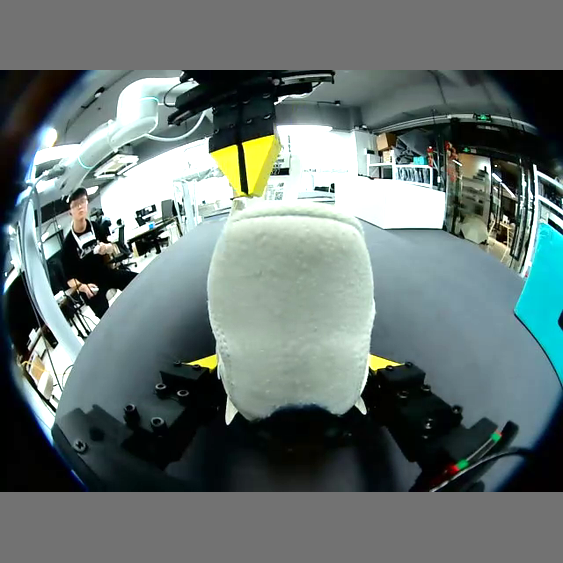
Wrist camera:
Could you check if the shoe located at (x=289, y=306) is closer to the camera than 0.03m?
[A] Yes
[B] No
[B] No
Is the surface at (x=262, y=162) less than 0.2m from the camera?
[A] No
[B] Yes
[B] Yes
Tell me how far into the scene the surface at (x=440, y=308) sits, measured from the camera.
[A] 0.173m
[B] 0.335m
[A] 0.173m
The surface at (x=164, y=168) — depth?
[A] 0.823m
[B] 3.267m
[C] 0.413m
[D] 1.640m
[B] 3.267m
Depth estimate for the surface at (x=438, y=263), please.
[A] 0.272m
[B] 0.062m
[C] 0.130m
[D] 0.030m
[A] 0.272m
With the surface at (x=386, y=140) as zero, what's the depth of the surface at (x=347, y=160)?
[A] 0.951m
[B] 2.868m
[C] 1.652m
[A] 0.951m
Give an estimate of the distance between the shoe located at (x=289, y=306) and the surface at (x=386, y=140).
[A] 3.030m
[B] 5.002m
[B] 5.002m
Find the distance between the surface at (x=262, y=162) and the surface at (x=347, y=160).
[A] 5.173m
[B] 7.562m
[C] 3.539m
[A] 5.173m
